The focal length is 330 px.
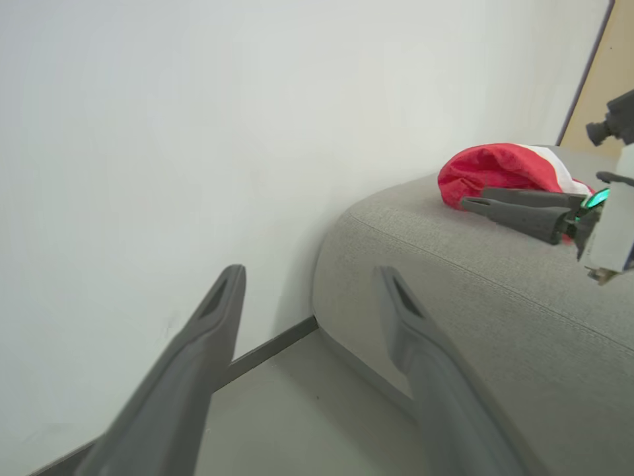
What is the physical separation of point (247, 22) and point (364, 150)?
30.1 cm

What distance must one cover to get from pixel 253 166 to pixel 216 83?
0.390 ft

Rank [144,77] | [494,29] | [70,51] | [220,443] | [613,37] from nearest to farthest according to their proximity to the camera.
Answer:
[70,51], [144,77], [220,443], [494,29], [613,37]

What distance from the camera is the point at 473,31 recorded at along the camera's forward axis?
0.673 meters

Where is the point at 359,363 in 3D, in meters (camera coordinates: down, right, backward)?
(0.225, 0.077, -0.586)

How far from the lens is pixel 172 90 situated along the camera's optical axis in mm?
345

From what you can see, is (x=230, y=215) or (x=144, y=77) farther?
(x=230, y=215)

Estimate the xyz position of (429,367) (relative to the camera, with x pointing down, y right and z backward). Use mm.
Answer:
(27, 23, -67)

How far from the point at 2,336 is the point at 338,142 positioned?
505mm

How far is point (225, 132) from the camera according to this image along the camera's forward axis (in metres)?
0.407

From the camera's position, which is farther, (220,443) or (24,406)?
(220,443)

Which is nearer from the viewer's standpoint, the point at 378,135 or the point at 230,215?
the point at 230,215

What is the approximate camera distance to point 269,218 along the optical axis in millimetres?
516

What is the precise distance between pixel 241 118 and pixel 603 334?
1.524 feet

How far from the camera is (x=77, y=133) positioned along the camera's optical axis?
0.304m

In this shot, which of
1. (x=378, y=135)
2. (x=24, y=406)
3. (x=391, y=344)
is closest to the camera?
(x=391, y=344)

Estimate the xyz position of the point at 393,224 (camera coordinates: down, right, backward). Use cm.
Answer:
(-2.0, 11.3, -47.5)

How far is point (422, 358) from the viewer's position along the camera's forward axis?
2.75 inches

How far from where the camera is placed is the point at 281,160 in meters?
0.484

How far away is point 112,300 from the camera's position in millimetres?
400

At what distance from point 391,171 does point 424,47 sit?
0.240m

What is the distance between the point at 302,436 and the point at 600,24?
1891mm

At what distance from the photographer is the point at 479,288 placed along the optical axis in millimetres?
385
